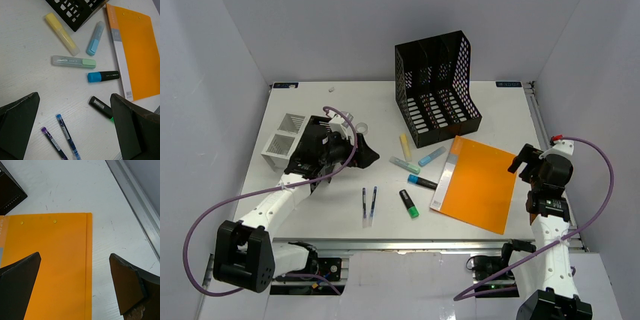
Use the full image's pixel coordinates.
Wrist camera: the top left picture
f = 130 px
Input: How far ahead of the fingertips is the black-and-green highlighter at (x=100, y=106), measured along the gripper's pointing direction in inches? Just the number.
Output: 3.2
Input: Which way should I jog the tool to line it up with the black-and-green highlighter at (x=100, y=106), left or right?
Output: right
